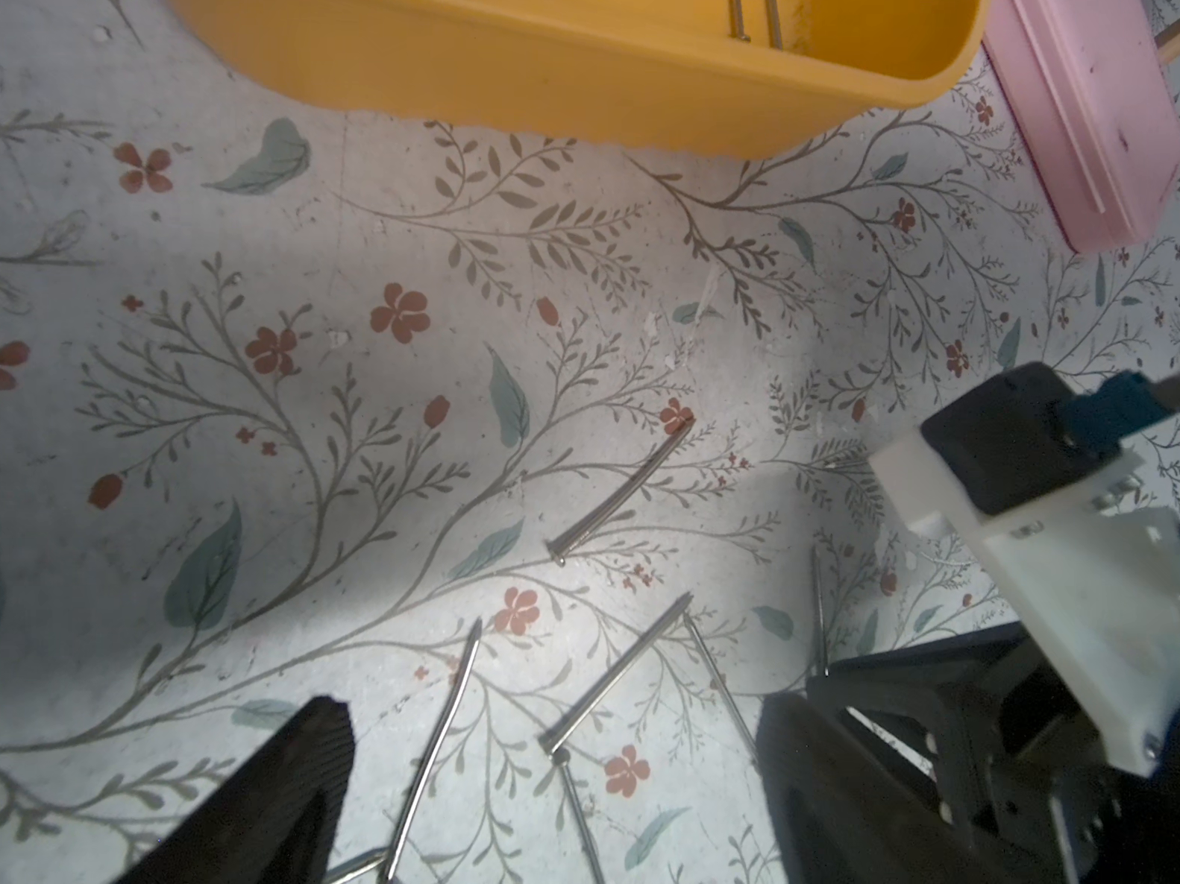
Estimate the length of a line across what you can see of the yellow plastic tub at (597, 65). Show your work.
True size ~ 19.7 cm
Edges: (244, 73), (961, 73)
Apparent size = 961 - 244 = 717 px
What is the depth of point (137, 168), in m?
0.124
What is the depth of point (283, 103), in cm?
13.6
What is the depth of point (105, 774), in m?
0.123
